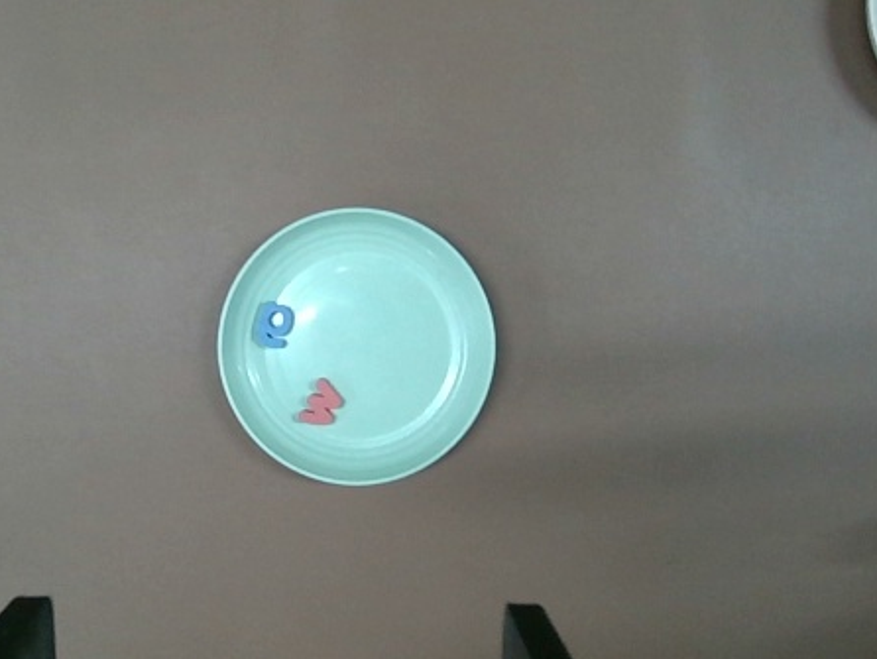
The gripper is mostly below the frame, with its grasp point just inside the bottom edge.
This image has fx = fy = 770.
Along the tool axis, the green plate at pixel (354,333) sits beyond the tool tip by 410 mm.
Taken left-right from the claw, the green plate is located 29 mm right.
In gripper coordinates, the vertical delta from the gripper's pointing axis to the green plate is 41 mm up.
